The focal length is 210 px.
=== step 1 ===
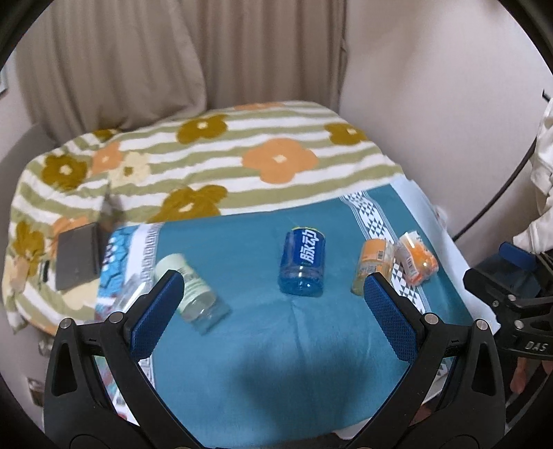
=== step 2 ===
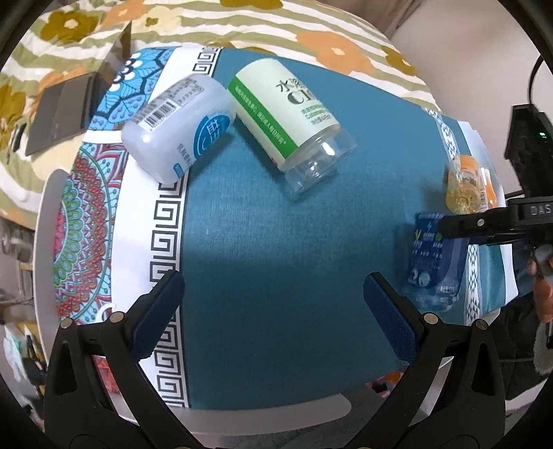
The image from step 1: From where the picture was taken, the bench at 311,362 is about 0.24 m away.
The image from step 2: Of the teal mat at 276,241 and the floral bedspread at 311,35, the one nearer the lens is the teal mat.
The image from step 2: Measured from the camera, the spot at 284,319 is 0.16 m away.
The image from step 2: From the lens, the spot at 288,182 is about 0.18 m away.
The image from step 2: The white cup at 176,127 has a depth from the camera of 0.12 m.
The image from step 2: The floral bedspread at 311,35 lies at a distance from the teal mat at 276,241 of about 0.76 m.
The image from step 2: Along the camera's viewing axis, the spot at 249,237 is 0.17 m out.
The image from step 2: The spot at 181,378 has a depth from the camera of 0.12 m.
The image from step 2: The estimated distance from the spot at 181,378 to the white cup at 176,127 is 0.19 m.
